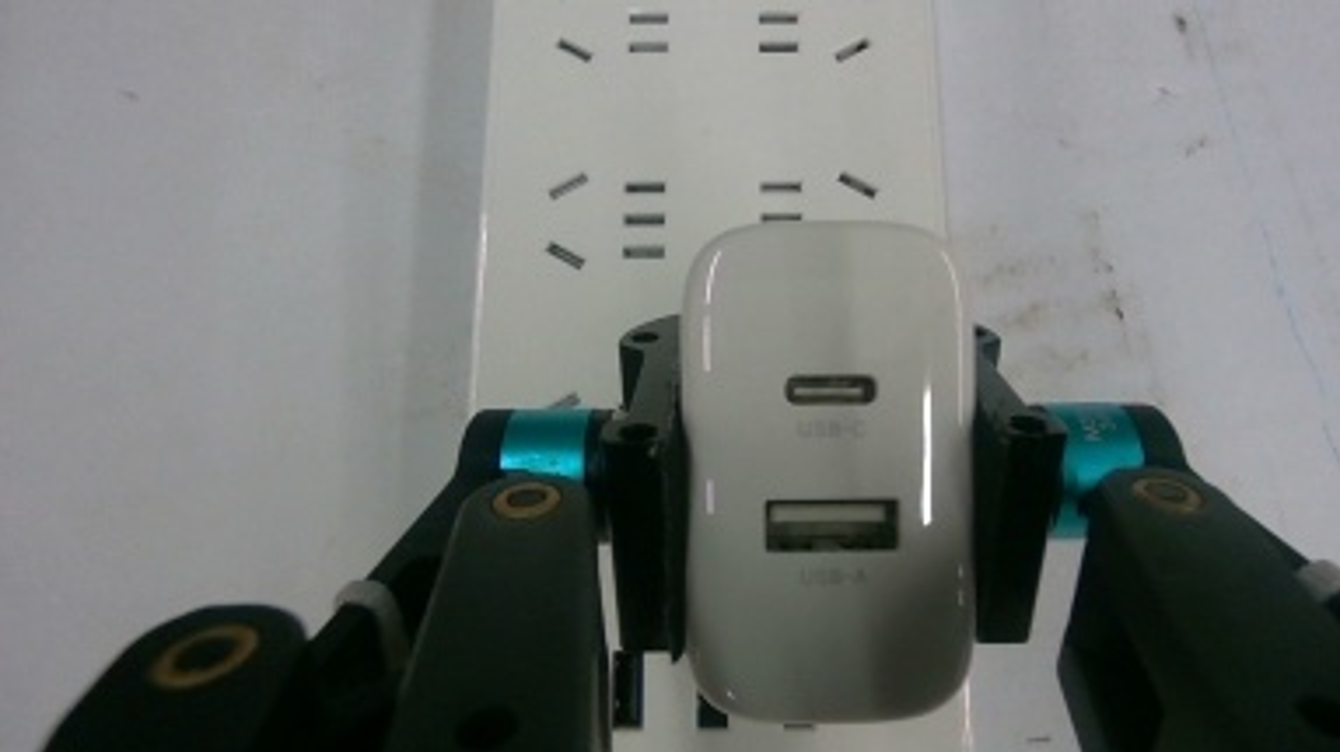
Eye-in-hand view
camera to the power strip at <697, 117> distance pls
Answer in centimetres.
14.3 centimetres
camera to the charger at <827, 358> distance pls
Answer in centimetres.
9.1 centimetres
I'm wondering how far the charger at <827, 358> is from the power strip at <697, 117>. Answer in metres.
0.075 metres
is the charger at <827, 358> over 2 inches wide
No
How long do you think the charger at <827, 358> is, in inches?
2.3 inches
